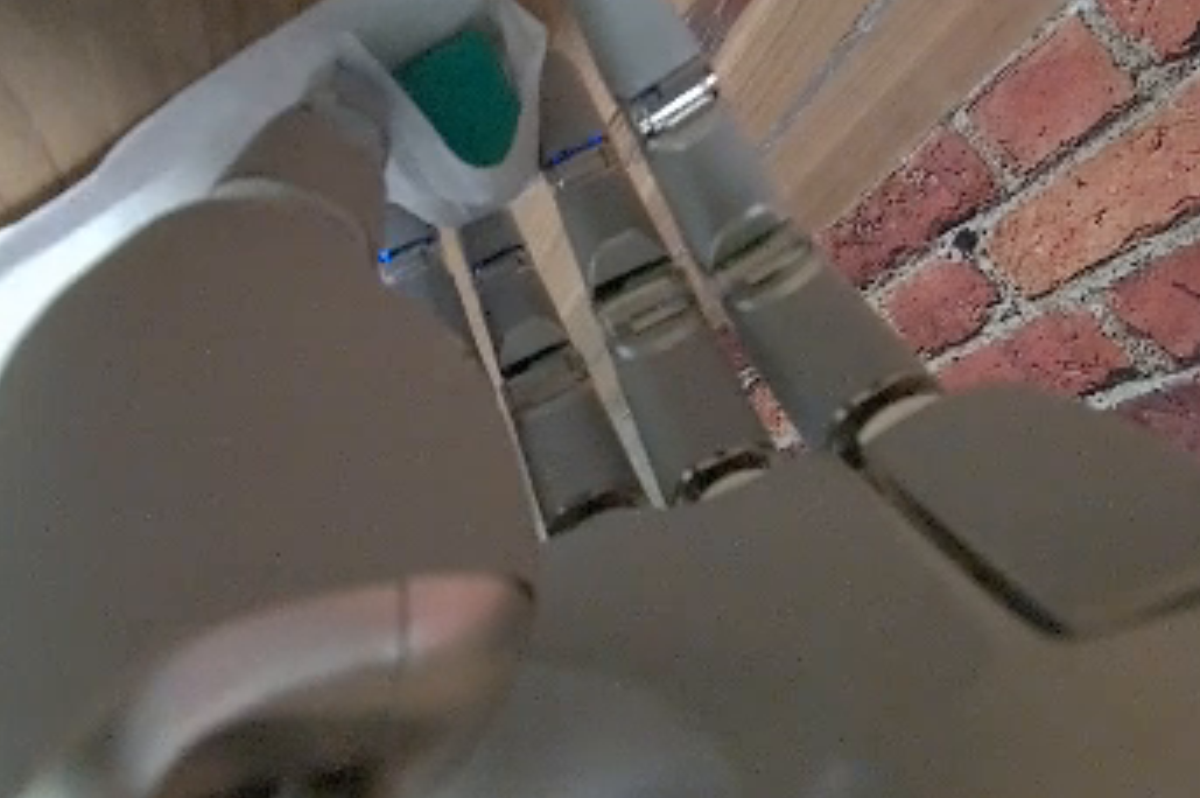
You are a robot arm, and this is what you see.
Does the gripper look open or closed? It's hard to tell from this view.
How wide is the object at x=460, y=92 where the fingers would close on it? Roughly 1.5cm.
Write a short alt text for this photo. A close view of a grey-brown gripper near a white and green item, with wood and red brick behind.
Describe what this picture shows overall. A tilted, slightly blurry close-up shows grey-brown gripper parts, with several ribbed segments running up the middle. Near the top there is a white, crumpled-looking item with a green patch on a wooden surface. A red brick pattern with pale mortar fills the upper right.
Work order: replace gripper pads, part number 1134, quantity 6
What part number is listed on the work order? The part number listed is 1134.
